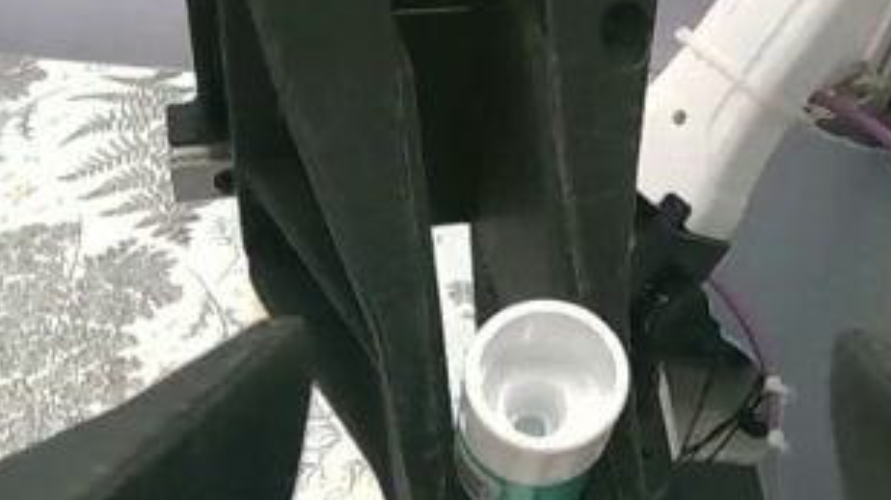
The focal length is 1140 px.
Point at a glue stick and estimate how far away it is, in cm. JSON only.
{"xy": [545, 394], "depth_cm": 13.9}
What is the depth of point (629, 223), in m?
0.163
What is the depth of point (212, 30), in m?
0.186
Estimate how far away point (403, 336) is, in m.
0.151
